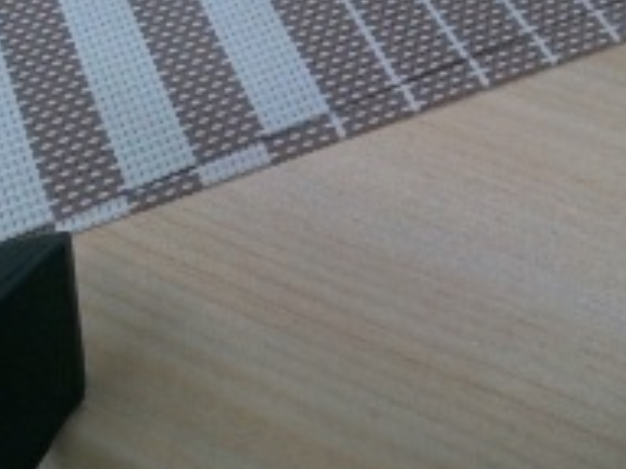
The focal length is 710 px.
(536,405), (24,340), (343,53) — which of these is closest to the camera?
(24,340)

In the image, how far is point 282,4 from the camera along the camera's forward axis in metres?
0.13

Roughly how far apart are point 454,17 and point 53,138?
0.232 ft

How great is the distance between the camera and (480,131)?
113 mm

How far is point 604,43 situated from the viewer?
11.9cm

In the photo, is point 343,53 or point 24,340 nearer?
point 24,340

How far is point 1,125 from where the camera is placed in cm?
11.7

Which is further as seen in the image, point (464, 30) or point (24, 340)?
point (464, 30)

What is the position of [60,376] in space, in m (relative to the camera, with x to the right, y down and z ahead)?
(-0.027, 0.015, 0.079)

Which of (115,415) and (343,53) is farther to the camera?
(343,53)

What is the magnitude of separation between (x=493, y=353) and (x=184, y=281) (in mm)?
45

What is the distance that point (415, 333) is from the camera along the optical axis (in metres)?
0.10

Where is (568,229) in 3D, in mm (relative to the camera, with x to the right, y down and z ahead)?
(39, -1, 105)

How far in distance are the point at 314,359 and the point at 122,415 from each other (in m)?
0.03

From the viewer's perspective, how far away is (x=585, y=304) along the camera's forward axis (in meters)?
0.10

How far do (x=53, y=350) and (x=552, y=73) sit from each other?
0.09 meters

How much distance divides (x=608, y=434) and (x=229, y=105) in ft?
0.25

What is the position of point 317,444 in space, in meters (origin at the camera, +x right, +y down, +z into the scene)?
(0.001, 0.027, 0.094)

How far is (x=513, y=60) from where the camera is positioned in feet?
0.39

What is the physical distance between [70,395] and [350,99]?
62 millimetres

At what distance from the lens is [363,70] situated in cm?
11.9

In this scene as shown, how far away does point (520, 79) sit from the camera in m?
0.12

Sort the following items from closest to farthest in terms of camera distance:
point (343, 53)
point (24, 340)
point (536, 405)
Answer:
point (24, 340) < point (536, 405) < point (343, 53)
